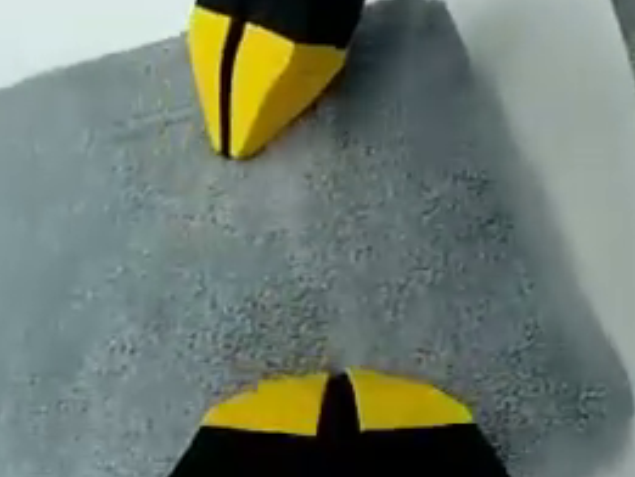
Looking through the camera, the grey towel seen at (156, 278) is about 148 millimeters away.
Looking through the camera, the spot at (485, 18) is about 207 millimeters away.
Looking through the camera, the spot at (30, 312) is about 146 millimeters away.
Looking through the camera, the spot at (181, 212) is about 159 millimeters away.
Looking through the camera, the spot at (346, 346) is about 133 millimeters away.
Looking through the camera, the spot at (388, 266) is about 144 millimeters away.
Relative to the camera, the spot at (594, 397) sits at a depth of 123 millimeters.
